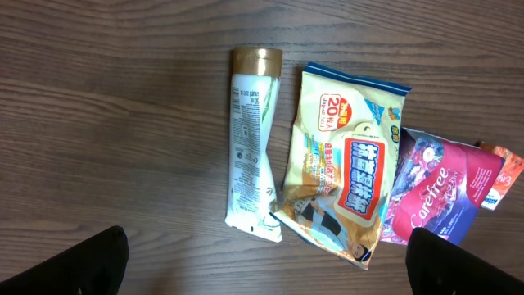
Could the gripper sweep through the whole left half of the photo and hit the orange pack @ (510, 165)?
no
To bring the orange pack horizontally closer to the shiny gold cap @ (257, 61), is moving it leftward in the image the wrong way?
no
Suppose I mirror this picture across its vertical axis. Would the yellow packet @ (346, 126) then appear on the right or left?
left
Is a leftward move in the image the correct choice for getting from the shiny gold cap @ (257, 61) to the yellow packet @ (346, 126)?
no
